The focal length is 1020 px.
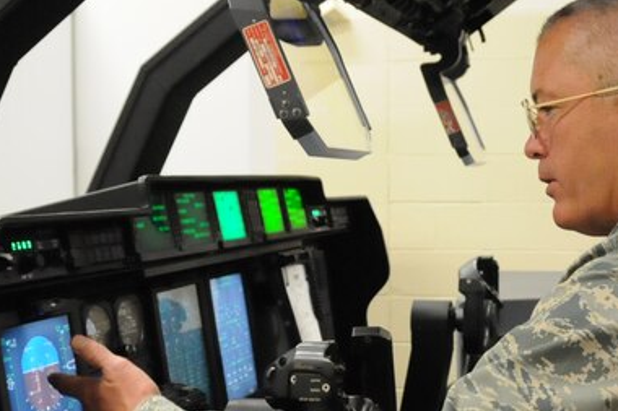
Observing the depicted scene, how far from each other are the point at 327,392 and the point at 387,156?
8.19 feet

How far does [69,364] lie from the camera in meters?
1.46

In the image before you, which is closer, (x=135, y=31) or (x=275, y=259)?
(x=275, y=259)

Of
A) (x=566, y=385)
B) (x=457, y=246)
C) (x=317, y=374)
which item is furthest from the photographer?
(x=457, y=246)

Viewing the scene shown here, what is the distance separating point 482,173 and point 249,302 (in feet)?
5.06

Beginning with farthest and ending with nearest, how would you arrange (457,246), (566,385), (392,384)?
1. (457,246)
2. (392,384)
3. (566,385)

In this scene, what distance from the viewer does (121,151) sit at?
2551 millimetres

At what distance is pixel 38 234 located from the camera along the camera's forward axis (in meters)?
1.40

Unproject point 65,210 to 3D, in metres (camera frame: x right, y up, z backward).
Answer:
(-0.38, -0.01, -1.70)

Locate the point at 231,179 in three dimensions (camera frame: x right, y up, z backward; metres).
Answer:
(-0.16, 0.05, -2.17)

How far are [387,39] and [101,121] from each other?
1.08 metres

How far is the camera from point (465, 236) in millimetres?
3637

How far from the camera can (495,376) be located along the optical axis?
0.92m

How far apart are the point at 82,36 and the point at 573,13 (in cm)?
295

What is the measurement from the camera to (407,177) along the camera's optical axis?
3694 mm

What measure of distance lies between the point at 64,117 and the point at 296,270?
1553 mm

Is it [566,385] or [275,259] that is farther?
[275,259]

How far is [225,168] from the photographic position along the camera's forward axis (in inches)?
152

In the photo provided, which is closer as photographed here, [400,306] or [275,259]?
[275,259]

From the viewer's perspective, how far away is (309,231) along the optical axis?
8.33 feet

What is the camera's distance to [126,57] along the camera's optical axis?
391cm

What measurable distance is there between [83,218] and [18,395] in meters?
0.30

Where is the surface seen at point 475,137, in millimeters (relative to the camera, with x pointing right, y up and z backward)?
(463, 190, -2819)
